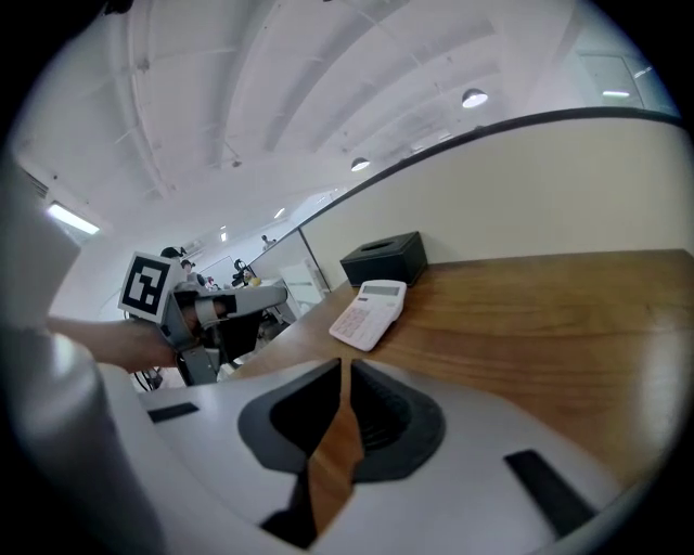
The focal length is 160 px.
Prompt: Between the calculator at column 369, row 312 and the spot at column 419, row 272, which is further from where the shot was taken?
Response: The spot at column 419, row 272 is farther.

